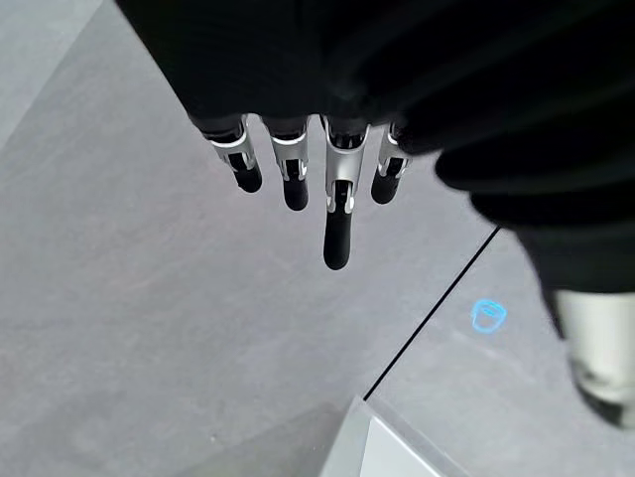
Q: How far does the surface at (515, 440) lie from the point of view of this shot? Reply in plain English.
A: Looking through the camera, the surface at (515, 440) is about 0.475 m away.
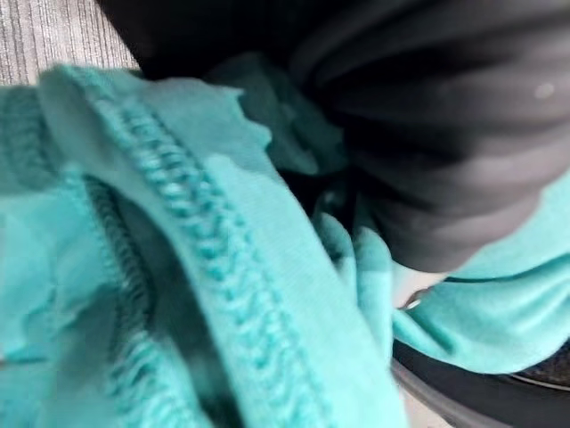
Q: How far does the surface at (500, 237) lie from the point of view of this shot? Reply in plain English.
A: Looking through the camera, the surface at (500, 237) is about 0.074 m away.
